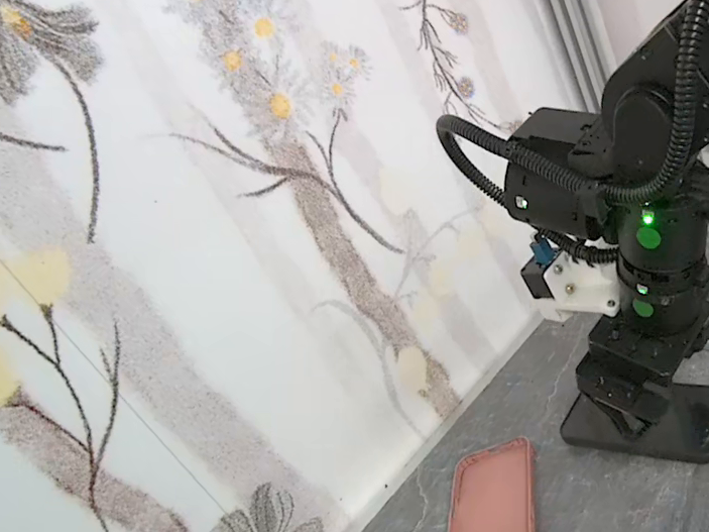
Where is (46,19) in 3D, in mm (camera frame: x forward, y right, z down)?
(571, -194, -156)

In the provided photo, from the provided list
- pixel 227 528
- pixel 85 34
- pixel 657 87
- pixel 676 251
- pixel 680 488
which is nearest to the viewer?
pixel 657 87

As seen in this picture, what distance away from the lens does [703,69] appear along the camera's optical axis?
0.296m

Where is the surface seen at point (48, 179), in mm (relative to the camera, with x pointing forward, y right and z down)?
(573, -196, -54)

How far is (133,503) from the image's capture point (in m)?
0.595

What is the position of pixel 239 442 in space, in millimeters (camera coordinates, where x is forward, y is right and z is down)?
(635, -87, 142)

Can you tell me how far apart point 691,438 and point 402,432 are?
317mm

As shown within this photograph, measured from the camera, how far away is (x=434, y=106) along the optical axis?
74.1 cm

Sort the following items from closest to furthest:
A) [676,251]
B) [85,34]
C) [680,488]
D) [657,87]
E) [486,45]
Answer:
[657,87] < [676,251] < [680,488] < [85,34] < [486,45]

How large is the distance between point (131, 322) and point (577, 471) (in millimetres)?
365

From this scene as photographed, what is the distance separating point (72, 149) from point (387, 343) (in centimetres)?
29.8

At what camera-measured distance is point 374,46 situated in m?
0.705

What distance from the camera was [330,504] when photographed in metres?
0.674

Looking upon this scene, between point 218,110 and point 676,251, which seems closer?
point 676,251

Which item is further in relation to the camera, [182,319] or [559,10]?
[559,10]

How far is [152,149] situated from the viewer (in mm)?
606

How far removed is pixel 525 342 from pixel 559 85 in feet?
1.064

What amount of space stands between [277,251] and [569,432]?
0.299 meters

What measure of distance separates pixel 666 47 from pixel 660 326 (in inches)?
7.16

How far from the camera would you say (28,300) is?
567mm

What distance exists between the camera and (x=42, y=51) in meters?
0.571

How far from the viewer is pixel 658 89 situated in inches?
12.29

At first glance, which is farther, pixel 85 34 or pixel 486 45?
pixel 486 45
